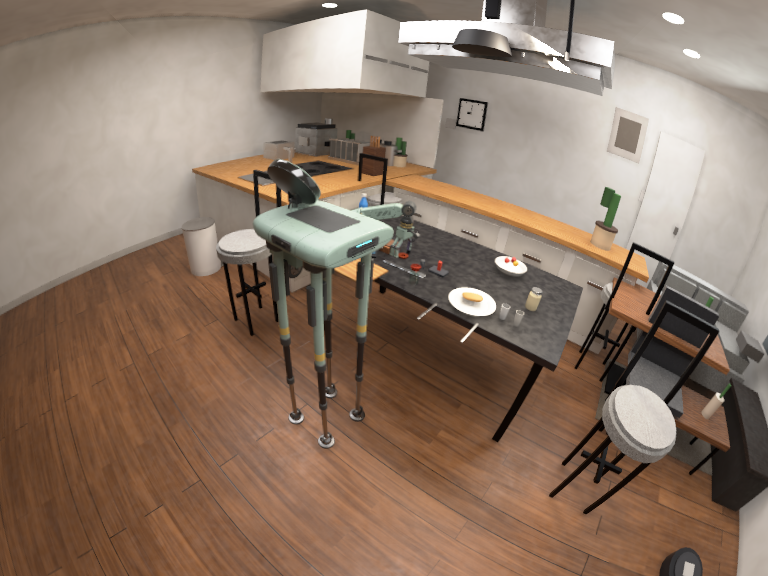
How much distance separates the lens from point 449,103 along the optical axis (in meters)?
4.23

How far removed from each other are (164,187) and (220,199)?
42.61 inches

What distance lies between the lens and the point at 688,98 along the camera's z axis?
214.4 cm

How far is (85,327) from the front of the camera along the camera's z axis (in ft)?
7.07

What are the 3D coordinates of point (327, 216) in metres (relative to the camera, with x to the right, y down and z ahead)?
(-0.217, -0.275, 1.220)

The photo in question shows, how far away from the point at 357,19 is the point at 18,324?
4.89 meters

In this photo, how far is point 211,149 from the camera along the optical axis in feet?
12.39

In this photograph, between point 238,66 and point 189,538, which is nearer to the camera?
point 189,538

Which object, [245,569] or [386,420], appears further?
[386,420]

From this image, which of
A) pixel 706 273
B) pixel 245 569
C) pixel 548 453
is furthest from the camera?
pixel 706 273

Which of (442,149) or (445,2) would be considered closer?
(445,2)

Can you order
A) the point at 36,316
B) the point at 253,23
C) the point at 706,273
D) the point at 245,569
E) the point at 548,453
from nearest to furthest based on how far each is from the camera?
the point at 245,569 < the point at 548,453 < the point at 36,316 < the point at 706,273 < the point at 253,23

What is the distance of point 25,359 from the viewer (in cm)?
162.7

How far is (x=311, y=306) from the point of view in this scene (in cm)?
116.3

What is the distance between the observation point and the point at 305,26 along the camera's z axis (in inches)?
112.36

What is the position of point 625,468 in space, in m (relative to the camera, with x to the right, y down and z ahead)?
(1.643, 1.228, 1.545)

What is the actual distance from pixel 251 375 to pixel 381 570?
59.50 inches

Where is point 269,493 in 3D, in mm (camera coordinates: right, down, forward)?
(-603, 1082, 1407)

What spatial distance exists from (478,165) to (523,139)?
796 mm

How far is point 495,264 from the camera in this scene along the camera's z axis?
6.920 ft

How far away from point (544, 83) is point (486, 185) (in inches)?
68.05

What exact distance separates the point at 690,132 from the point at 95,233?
23.998 feet

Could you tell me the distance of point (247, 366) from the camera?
7.080ft
